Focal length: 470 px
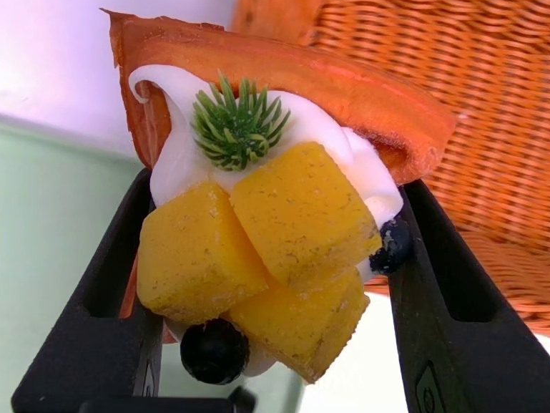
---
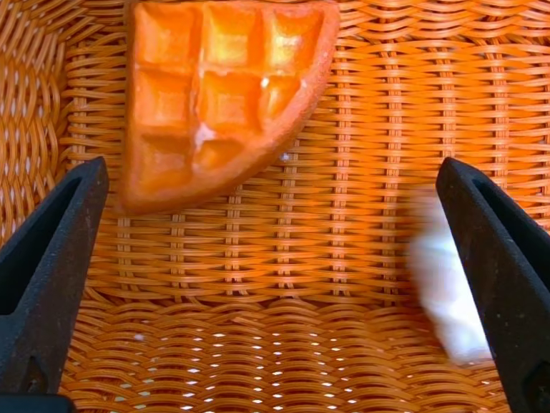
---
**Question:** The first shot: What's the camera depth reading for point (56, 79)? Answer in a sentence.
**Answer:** It's 0.280 m away.

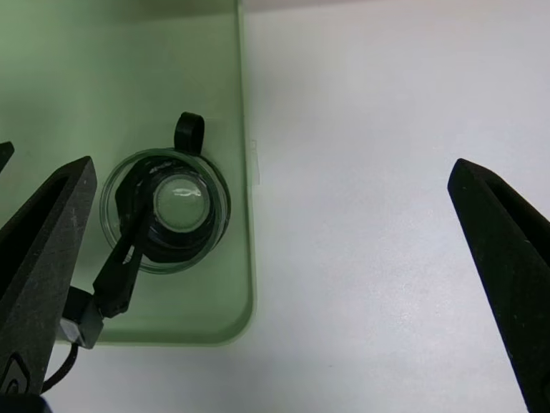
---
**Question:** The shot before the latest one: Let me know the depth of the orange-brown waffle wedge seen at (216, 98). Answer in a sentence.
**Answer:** The camera is 0.168 m from the orange-brown waffle wedge seen at (216, 98).

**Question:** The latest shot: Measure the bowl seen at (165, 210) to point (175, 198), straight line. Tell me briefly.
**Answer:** Straight line: 0.011 m.

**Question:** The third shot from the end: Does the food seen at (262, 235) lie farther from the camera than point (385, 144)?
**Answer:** no

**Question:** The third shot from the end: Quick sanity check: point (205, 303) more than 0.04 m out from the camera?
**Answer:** yes

